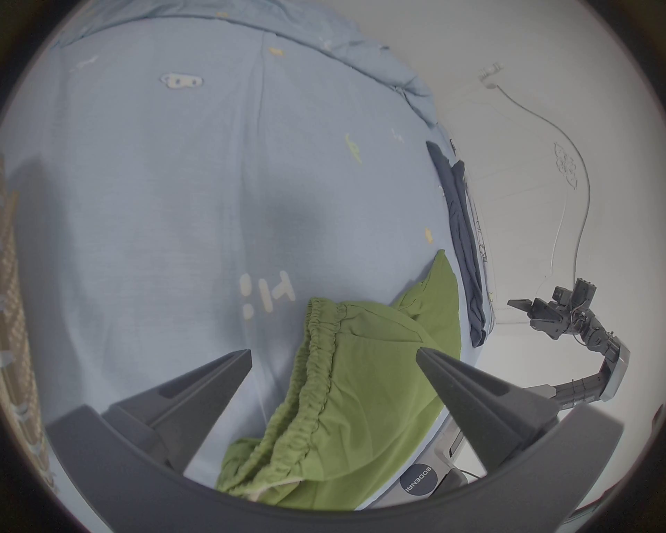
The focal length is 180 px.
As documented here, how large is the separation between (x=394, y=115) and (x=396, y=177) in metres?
0.250

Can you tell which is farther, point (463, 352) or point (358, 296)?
point (463, 352)

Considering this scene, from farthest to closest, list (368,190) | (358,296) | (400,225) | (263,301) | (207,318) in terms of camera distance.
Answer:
(400,225)
(368,190)
(358,296)
(263,301)
(207,318)

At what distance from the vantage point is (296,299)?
0.486 ft

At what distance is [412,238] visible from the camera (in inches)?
11.29

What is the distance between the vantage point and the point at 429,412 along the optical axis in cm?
22.0

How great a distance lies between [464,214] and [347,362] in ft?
2.299

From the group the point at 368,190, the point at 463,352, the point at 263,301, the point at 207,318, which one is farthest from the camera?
the point at 463,352

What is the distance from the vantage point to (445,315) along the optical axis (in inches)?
12.08

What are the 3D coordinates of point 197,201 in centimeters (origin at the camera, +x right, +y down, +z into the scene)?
(-10.2, -4.9, 11.0)

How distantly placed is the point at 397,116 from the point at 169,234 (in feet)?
1.836

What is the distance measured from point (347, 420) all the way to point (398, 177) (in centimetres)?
34.9

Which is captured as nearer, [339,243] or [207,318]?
[207,318]

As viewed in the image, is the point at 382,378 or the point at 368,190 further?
the point at 368,190

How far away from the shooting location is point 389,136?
1.032ft

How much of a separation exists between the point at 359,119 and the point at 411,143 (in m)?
0.205

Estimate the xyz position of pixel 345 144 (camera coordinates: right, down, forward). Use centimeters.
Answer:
(1.6, -17.2, 22.2)

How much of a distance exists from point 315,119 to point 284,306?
23.3 cm

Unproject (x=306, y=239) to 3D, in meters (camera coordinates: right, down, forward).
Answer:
(-0.026, -0.025, 0.163)

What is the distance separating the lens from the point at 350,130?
0.237 m

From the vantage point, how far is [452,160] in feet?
2.299

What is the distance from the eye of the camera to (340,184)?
202mm

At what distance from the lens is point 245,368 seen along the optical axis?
8.3 centimetres
